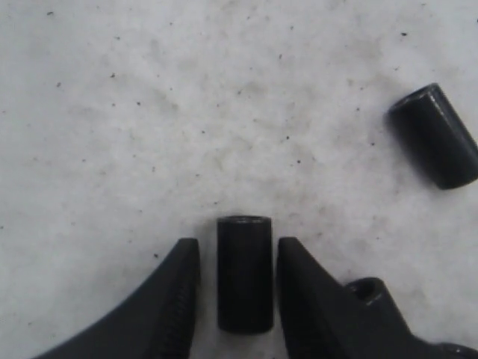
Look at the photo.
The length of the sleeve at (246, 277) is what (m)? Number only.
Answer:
0.034
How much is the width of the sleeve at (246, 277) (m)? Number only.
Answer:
0.017
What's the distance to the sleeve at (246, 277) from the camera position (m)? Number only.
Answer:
0.108
